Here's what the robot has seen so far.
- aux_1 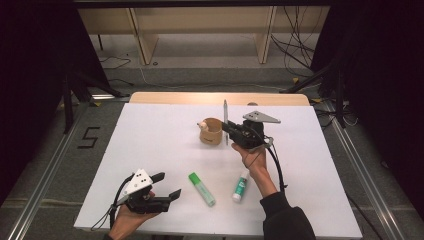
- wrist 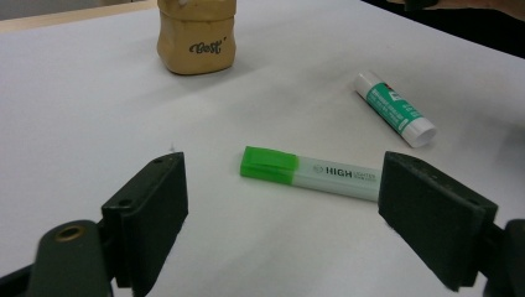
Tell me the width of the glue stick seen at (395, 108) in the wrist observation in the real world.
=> About 2.6 centimeters
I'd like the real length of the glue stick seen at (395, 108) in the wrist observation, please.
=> About 9.8 centimeters
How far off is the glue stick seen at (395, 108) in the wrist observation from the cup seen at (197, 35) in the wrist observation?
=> About 20.0 centimeters
